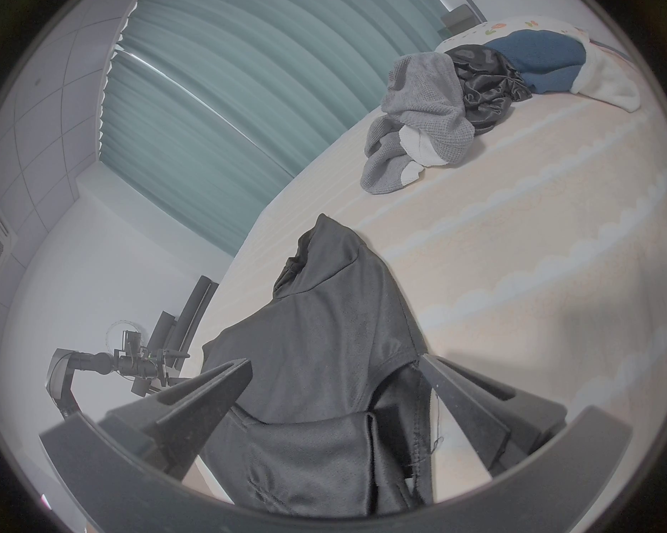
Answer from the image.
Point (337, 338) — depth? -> Looks like 16.3 centimeters.
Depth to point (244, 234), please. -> Roughly 210.2 centimeters from the viewpoint.
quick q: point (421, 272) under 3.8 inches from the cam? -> no
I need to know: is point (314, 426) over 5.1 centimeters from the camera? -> yes
